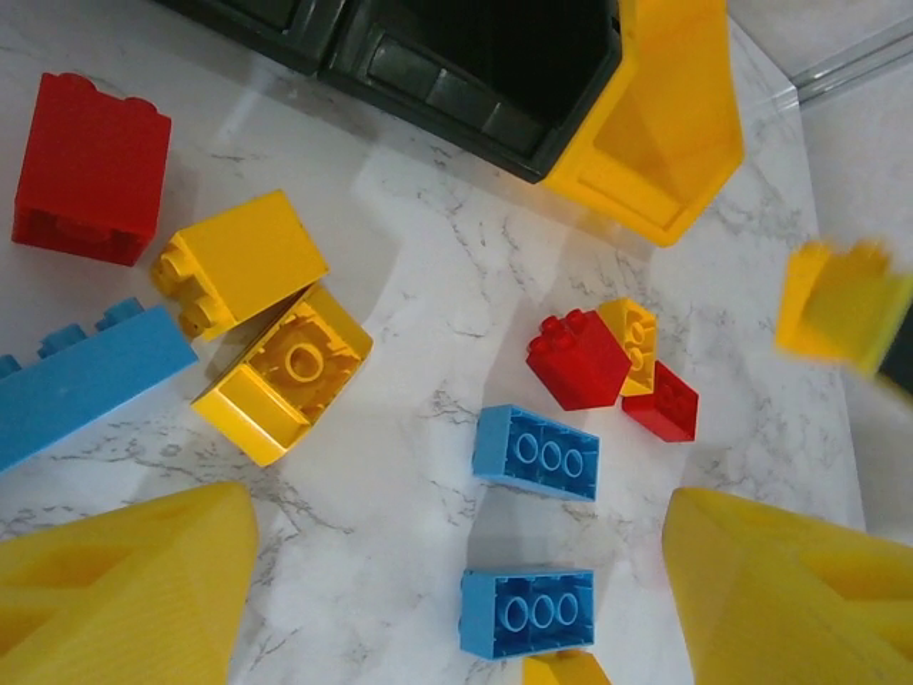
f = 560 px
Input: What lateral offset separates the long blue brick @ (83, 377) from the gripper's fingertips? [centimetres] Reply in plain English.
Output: The side-to-side move that centers the gripper on the long blue brick @ (83, 377) is 9.5cm to the left.
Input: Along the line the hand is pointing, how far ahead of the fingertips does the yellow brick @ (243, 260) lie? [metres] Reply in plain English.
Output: The along-axis distance from the fingertips to the yellow brick @ (243, 260) works out to 0.092m.
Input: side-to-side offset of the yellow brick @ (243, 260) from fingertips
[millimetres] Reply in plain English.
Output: Laterally, the yellow brick @ (243, 260) lies away from the gripper tips by 68mm to the left.
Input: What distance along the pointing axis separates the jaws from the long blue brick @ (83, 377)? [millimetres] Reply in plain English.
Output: The axial distance from the jaws to the long blue brick @ (83, 377) is 47mm.
